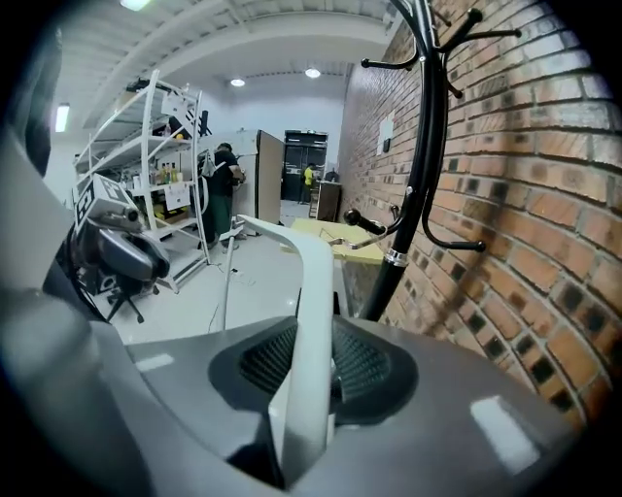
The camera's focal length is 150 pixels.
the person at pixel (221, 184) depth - 1.69 metres
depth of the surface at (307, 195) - 5.08 metres
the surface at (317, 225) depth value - 1.14 metres
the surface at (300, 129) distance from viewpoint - 4.37 metres
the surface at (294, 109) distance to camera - 4.04 metres
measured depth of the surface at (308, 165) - 4.89 metres
